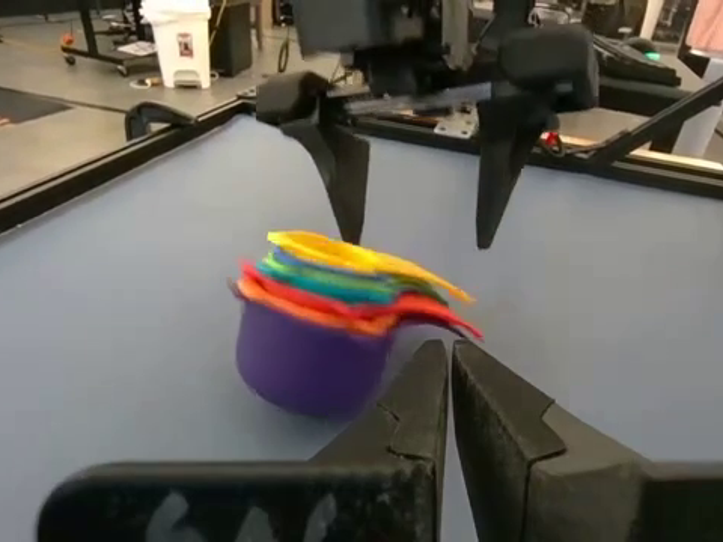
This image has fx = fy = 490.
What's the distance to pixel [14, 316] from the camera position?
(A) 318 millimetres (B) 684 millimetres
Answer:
(A)
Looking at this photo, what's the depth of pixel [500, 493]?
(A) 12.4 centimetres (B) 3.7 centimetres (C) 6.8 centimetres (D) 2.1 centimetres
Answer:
(C)
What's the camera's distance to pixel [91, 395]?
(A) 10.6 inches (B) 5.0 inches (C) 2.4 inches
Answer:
(A)
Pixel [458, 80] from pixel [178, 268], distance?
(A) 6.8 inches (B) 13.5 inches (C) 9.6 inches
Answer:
(C)
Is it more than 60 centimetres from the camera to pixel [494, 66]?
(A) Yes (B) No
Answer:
(B)
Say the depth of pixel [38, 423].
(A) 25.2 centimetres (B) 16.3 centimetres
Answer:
(A)
